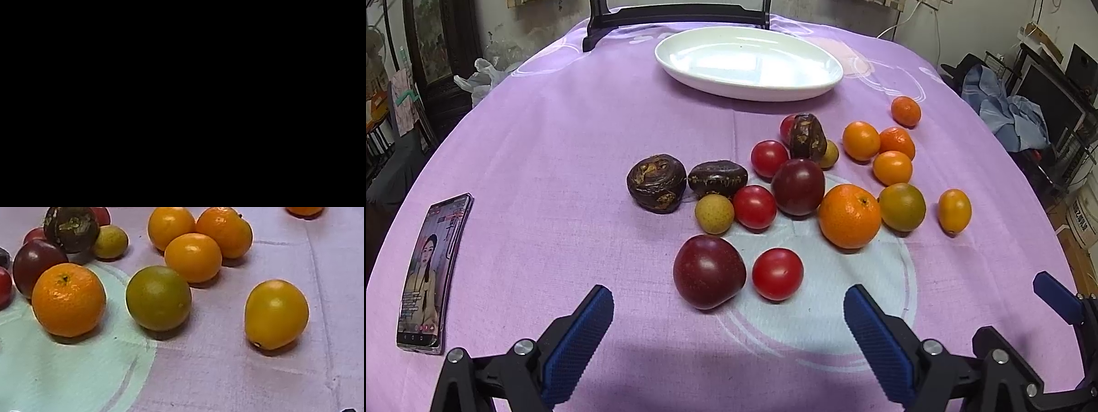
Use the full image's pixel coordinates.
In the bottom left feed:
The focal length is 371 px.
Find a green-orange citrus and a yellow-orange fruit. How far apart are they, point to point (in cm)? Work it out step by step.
Green-orange citrus: at (159, 298), depth ≈ 20.6 cm
Yellow-orange fruit: at (276, 314), depth ≈ 19.8 cm
Offset across the image ≈ 6.5 cm
Depth offset = 20.6 - 19.8 = 0.8 cm
Straight-line distance = √(offset across the image² + depth offset²) = √(6.5² + 0.8²) = 6.5 cm
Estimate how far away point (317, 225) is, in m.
0.319
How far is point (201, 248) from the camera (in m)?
0.243
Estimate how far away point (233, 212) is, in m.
0.264
